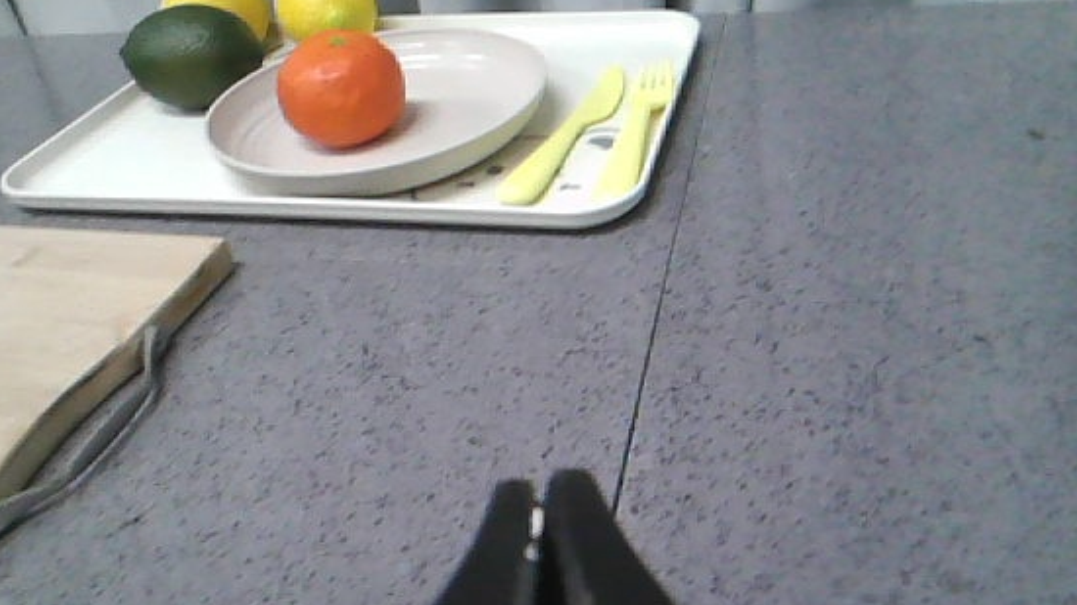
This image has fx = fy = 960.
Scanning the photo from its right edge to its left, does the centre come before or after the orange at (341, 81)?
Before
To get the cutting board at (32, 316) out of the picture by the longest sideways route, do I slide it left or right?
Right
